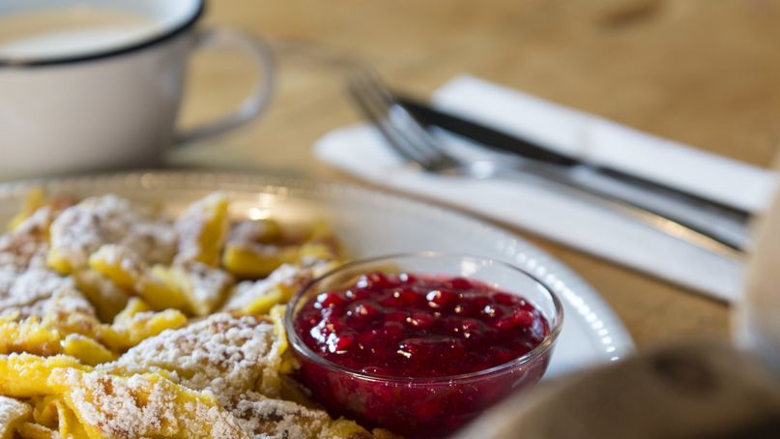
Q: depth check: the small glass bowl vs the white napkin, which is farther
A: the white napkin
